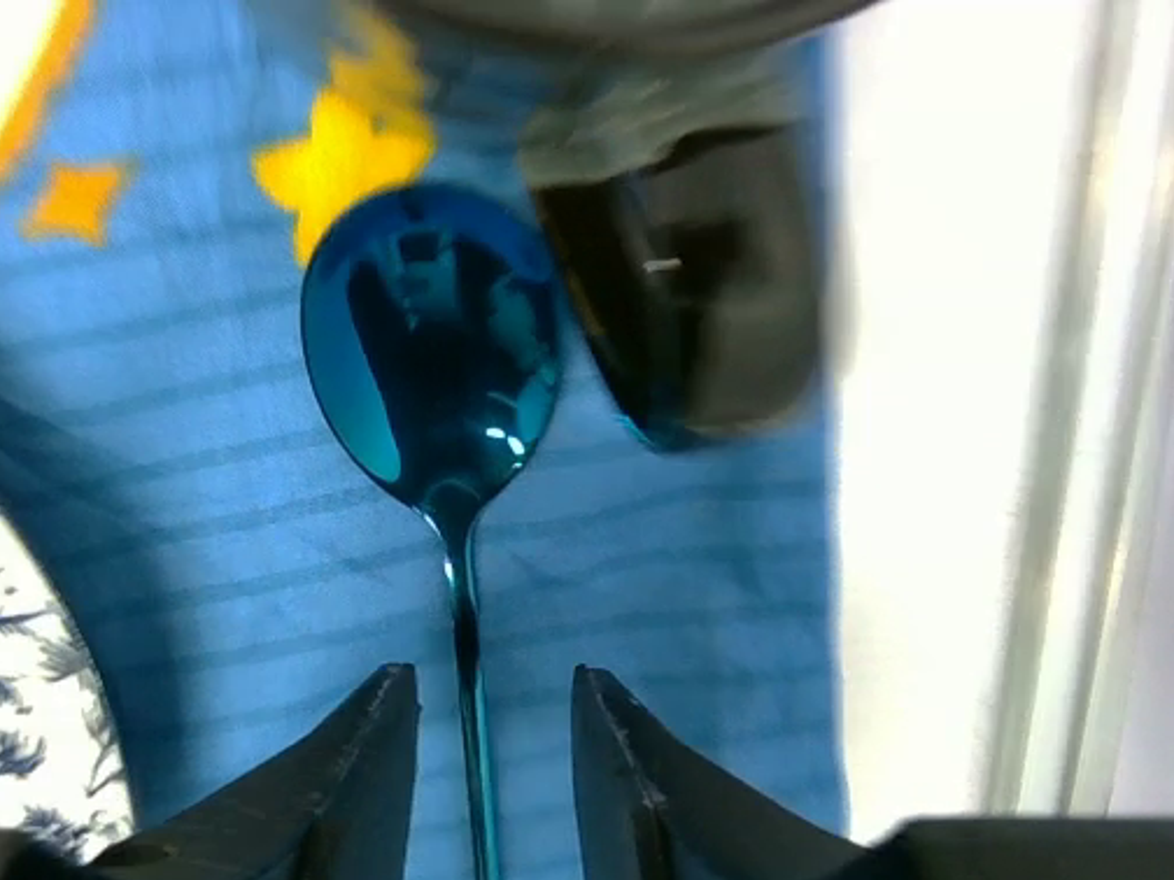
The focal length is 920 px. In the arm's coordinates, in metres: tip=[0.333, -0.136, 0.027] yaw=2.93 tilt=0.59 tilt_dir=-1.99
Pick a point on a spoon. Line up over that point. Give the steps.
Spoon: pixel (429, 289)
Going straight down, the gripper lands at: (482, 653)
Offset right in the image ≈ -0.007 m
Offset up in the image ≈ 0.061 m
Image right, in the arm's axes = (cos(yaw), sin(yaw)) = (cos(2.93), sin(2.93)) = (-0.978, 0.210)
Image up, in the arm's axes = (-sin(yaw), cos(yaw)) = (-0.210, -0.978)
Move = offset right × image right + offset up × image up = -0.007 × (-0.978, 0.210) + 0.061 × (-0.210, -0.978) = (-0.006, -0.061) m
New position = tip + move = (0.333, -0.136) + (-0.006, -0.061) = (0.327, -0.197) m
Length of the move = √((-0.006)² + (-0.061)²) = 0.061 m
Lined up already (within 0.02 m)? 0.061 ≥ 0.02, so no
